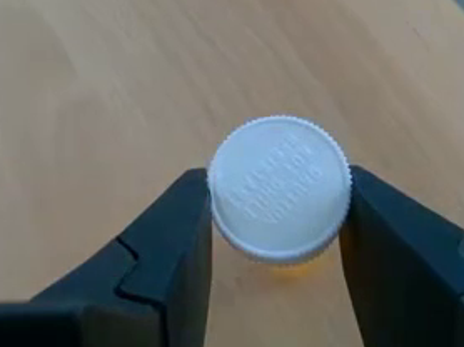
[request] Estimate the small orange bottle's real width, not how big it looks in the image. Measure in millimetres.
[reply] 25 mm
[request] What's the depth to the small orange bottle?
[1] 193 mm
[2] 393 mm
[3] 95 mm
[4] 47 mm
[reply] [3] 95 mm
